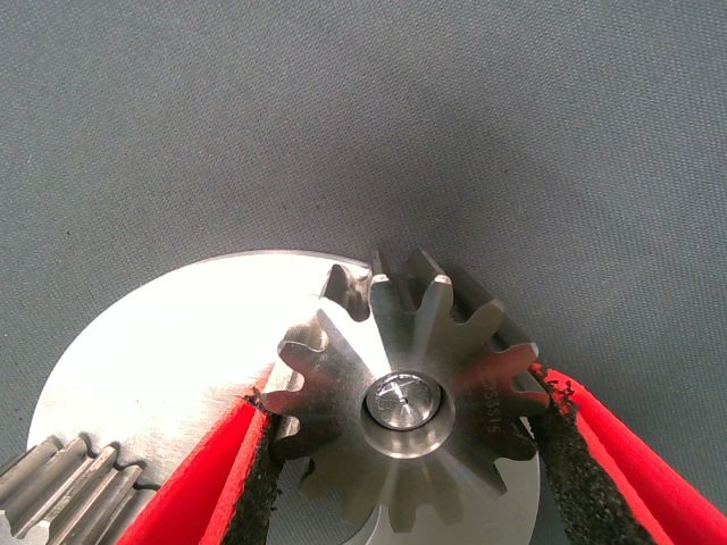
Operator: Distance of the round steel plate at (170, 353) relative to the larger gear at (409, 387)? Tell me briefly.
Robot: Estimated: 62 millimeters.
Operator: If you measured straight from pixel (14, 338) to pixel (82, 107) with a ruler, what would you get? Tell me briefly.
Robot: Around 62 millimeters, point to point.
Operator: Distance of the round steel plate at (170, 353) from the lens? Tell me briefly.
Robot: Roughly 105 millimeters from the viewpoint.
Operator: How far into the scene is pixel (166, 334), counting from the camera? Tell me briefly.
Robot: About 104 millimeters.
